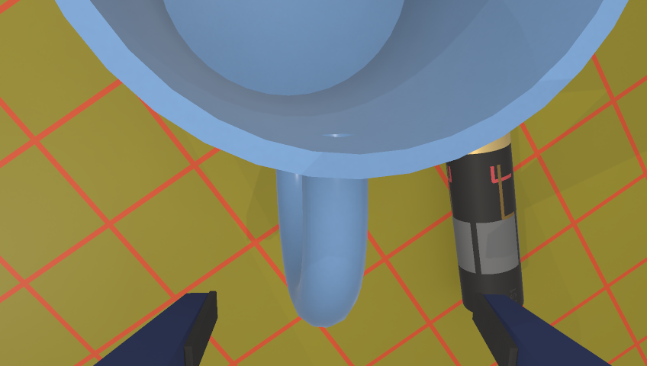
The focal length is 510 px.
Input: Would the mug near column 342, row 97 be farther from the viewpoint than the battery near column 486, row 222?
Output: No
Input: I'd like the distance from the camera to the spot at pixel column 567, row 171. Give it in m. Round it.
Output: 0.16 m
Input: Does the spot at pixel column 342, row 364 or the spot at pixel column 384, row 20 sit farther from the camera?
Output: The spot at pixel column 342, row 364
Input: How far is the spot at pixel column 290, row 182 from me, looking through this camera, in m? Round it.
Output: 0.12 m
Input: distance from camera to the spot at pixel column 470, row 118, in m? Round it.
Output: 0.06 m
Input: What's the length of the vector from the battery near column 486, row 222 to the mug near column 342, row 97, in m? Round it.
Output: 0.06 m
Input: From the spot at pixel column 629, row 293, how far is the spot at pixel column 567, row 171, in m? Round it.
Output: 0.05 m
